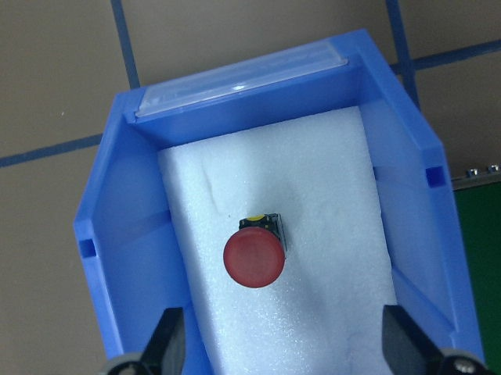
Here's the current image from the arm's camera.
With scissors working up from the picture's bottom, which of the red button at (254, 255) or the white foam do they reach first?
the red button
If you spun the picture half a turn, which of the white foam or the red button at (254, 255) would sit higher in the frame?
the red button
